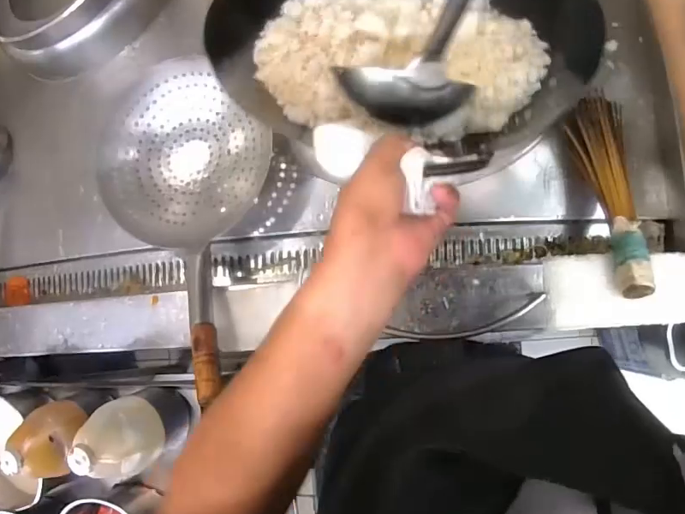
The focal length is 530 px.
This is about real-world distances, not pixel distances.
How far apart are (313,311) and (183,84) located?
0.507 metres

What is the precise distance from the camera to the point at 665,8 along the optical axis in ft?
0.733

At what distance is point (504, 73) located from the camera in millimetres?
536

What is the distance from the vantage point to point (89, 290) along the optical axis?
0.780 meters

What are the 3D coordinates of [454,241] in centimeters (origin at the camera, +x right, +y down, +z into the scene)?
(15.7, -2.2, 73.4)

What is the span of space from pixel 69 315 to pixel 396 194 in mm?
579

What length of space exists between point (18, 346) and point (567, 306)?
81.1cm

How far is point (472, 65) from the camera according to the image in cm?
55.6

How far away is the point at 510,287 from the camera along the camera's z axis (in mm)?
635

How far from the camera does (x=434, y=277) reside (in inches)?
25.30

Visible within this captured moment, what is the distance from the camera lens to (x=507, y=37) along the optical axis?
56.3cm

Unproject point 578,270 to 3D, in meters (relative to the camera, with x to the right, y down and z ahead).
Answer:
(0.298, 0.013, 0.622)

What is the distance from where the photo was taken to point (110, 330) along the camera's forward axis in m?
0.697

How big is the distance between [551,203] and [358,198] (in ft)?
1.566

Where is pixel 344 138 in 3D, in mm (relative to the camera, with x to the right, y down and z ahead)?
(1, -91, 398)

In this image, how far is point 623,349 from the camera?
118.6cm
